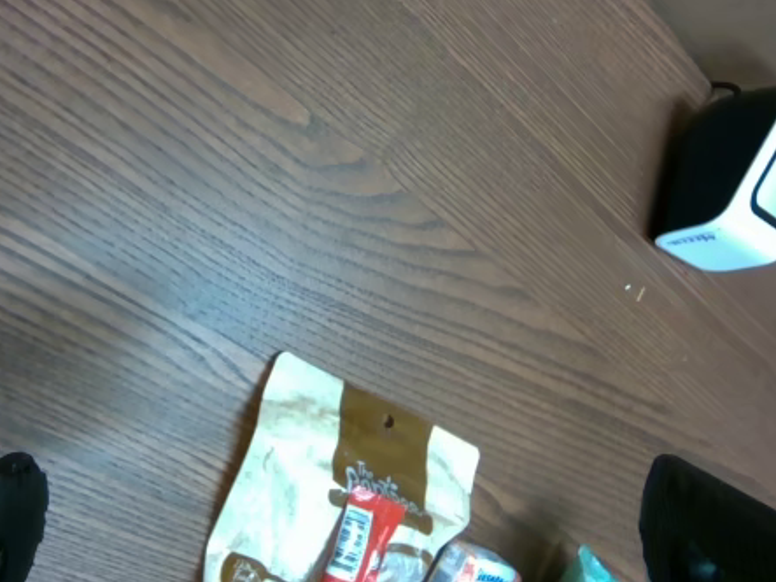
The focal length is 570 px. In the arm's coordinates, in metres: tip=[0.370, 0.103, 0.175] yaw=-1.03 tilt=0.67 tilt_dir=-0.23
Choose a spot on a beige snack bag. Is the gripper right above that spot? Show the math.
Beige snack bag: at (340, 440)
Going straight down, the gripper lands at: (136, 357)
Offset right in the picture ≈ 0.096 m
Offset up in the picture ≈ -0.045 m
Picture right, in the arm's axes = (cos(yaw), sin(yaw)) = (cos(-1.03), sin(-1.03)) = (0.515, -0.857)
Picture up, in the arm's axes = (-sin(yaw), cos(yaw)) = (0.857, 0.515)
Move = offset right * picture right + offset up * picture up = 0.096 * (0.515, -0.857) + (-0.045) * (0.857, 0.515) = (0.011, -0.105) m
New position = tip + move = (0.370, 0.103) + (0.011, -0.105) = (0.381, -0.002) m
Distance to move = sqrt(0.011^2 + (-0.105)^2) = 0.106 m
Lined up (within 0.02 m)? 0.106 >= 0.02, so no
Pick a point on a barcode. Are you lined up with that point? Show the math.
Barcode: at (347, 556)
Going straight down, the gripper lands at: (136, 357)
Offset right in the picture ≈ 0.091 m
Offset up in the picture ≈ -0.095 m
Picture right, in the arm's axes = (cos(yaw), sin(yaw)) = (cos(-1.03), sin(-1.03)) = (0.515, -0.857)
Picture up, in the arm's axes = (-sin(yaw), cos(yaw)) = (0.857, 0.515)
Move = offset right * picture right + offset up * picture up = 0.091 * (0.515, -0.857) + (-0.095) * (0.857, 0.515) = (-0.035, -0.127) m
New position = tip + move = (0.370, 0.103) + (-0.035, -0.127) = (0.335, -0.024) m
Distance to move = sqrt((-0.035)^2 + (-0.127)^2) = 0.132 m
Lined up (within 0.02 m)? 0.132 >= 0.02, so no
